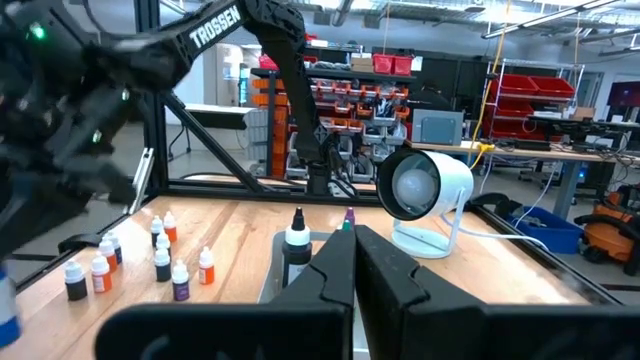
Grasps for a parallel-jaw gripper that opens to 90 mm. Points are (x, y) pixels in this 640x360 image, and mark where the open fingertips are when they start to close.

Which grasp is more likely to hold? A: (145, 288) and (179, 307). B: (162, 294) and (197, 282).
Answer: B

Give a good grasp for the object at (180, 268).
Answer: [[162, 291], [197, 285]]

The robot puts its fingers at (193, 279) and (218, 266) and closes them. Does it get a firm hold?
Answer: Yes

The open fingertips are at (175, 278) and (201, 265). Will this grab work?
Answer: No

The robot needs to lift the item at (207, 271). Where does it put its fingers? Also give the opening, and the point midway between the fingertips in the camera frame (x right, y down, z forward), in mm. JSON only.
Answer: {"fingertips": [[192, 274], [221, 270]], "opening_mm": 37, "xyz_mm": [-149, 119, 422]}

